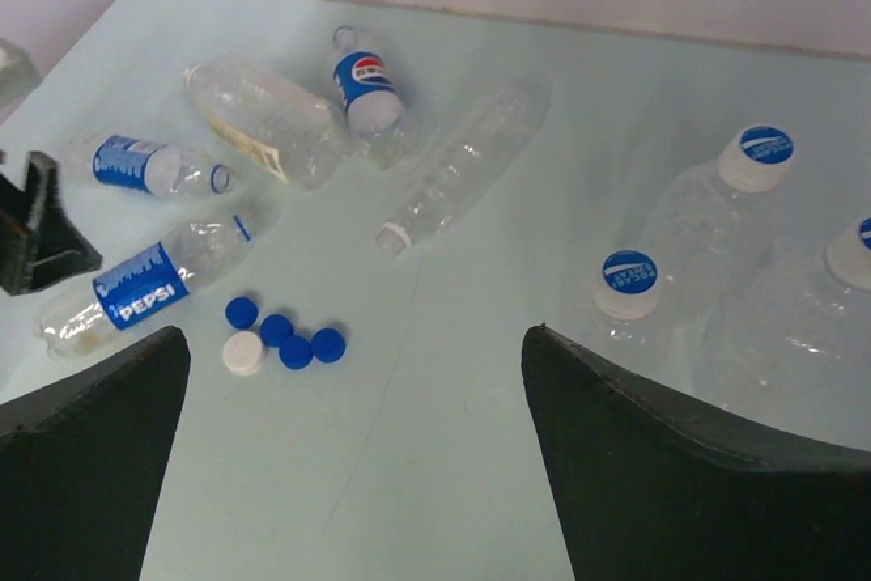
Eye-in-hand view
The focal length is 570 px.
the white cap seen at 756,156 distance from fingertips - 10.2 inches.
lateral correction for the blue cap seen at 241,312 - Left.
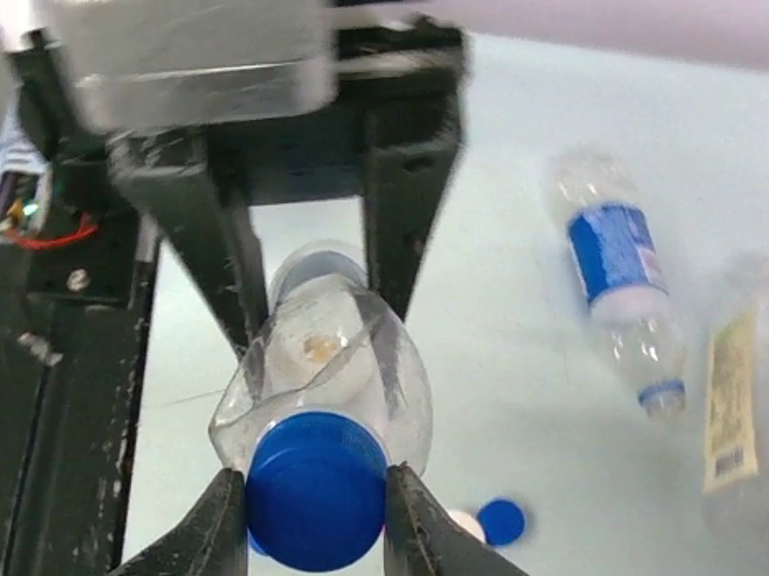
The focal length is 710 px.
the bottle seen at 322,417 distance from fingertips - 0.6 inches.
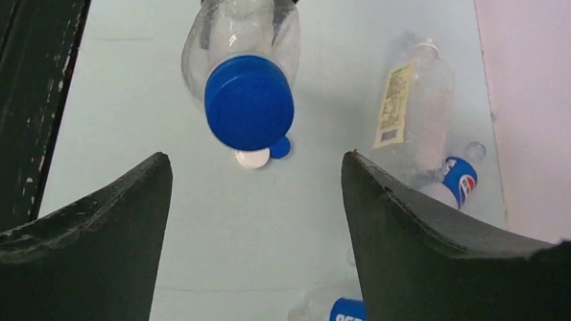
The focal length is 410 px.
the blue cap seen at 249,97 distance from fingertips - 1.1 inches.
